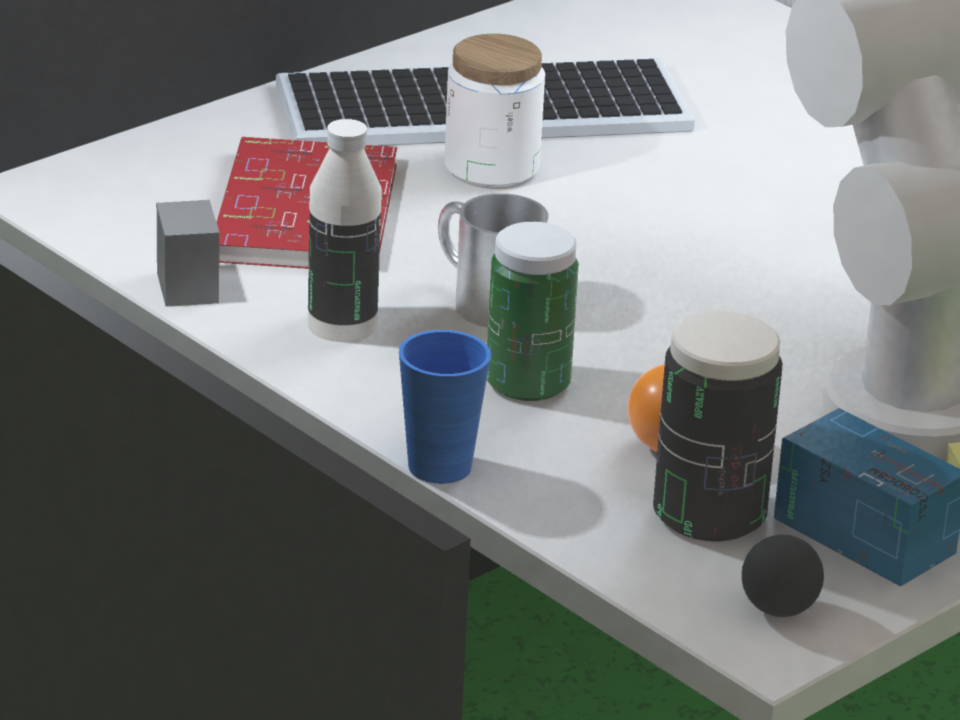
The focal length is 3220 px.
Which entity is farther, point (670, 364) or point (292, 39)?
point (292, 39)

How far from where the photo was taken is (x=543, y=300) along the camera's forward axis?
2.41m

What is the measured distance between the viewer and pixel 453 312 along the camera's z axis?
2572mm

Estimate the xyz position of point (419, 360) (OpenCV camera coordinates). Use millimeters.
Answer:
(-44, 0, 2350)

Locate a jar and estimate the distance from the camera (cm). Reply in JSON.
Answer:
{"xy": [532, 311], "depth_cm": 241.1}

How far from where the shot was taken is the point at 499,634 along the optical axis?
3.35 meters

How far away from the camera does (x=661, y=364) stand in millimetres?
2514

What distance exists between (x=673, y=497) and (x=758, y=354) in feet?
0.42

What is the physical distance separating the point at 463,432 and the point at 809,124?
69.9 cm

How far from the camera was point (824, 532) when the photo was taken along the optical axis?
2295mm

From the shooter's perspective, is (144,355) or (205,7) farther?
(205,7)

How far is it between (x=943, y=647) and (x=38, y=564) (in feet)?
4.72

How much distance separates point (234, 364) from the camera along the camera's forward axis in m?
2.49

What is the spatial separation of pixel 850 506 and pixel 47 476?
0.57 m

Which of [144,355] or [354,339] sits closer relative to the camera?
[144,355]

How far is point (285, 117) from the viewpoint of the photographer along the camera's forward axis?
2.87 m

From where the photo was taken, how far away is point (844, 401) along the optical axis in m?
2.41

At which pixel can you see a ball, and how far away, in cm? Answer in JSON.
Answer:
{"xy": [782, 575], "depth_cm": 218.6}

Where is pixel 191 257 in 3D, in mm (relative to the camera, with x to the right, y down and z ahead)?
(-228, -81, 2542)
